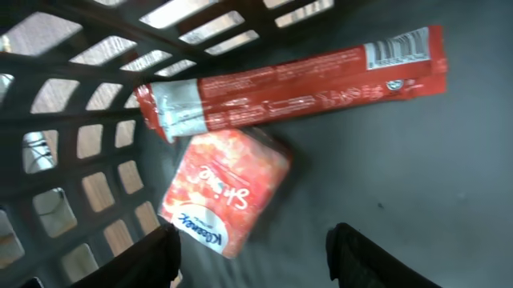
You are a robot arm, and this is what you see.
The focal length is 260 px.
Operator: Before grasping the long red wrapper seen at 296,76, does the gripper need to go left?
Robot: No
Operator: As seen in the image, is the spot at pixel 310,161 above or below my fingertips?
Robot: Above
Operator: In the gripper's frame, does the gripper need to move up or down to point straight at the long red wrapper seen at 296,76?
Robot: Up
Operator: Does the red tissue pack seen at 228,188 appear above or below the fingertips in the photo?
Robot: Above
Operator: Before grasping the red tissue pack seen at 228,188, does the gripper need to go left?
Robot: Yes
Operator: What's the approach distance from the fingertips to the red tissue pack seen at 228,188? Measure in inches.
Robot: 1.9 in
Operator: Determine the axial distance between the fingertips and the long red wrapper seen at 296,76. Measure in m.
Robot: 0.059 m
